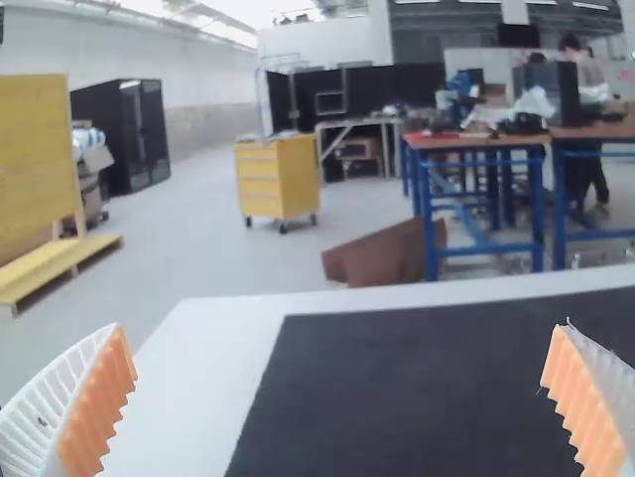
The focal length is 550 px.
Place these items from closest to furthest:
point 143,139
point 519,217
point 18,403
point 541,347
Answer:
point 18,403
point 541,347
point 519,217
point 143,139

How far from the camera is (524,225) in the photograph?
13.980ft

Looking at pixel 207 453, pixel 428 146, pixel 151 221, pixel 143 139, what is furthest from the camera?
pixel 143 139

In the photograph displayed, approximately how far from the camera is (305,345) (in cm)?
88.0

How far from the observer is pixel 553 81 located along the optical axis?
2917 millimetres

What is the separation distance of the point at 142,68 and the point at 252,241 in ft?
15.374

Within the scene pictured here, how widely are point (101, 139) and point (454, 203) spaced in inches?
171.68

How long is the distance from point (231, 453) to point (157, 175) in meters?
7.816

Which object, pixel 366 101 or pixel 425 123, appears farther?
pixel 366 101

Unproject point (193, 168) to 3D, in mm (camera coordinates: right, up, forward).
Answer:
(-2519, 1354, 8943)

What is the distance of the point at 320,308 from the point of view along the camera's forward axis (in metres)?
1.041

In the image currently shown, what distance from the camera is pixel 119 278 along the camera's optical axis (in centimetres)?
391.7

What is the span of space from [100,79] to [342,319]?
7.195 meters

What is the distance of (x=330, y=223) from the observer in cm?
515.6

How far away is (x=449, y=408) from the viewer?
65.4 centimetres

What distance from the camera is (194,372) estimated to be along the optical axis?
812 millimetres

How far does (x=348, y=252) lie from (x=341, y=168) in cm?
501.7

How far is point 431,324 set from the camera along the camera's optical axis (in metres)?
0.917

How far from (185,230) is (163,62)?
167.76 inches

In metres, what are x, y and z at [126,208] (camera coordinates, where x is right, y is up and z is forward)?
(-2.991, 0.556, 7.059)

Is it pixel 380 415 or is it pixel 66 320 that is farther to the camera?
pixel 66 320

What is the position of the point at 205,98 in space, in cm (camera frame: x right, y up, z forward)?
(-240.0, 262.3, 907.1)

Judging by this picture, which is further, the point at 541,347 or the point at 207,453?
the point at 541,347
